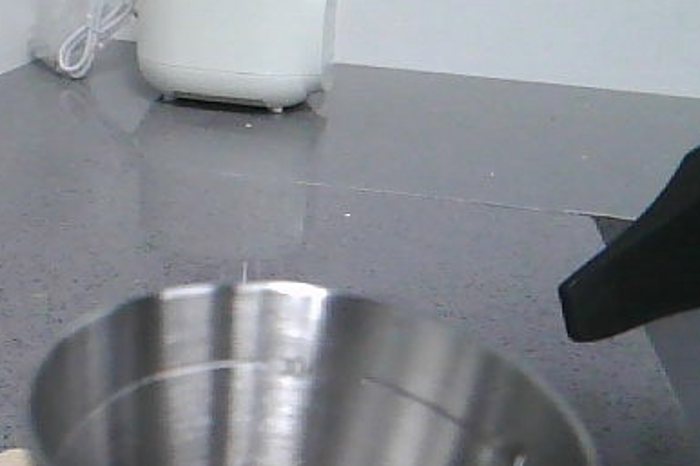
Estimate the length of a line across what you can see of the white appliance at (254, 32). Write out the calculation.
Real span ~ 20.6 cm
Endpoints: (138, 32), (332, 32)
Span in pixels = 332 - 138 = 194 px
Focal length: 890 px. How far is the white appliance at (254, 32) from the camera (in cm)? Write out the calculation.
Distance from the camera = focal length * real span / span in pixels = 890 * 20.6 / 194 = 94.5 cm
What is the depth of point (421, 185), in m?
0.771
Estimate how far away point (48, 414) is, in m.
0.078
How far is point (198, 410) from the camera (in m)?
0.100
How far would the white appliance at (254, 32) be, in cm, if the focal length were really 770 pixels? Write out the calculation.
Distance from the camera = focal length * real span / span in pixels = 770 * 20.6 / 194 = 81.8 cm
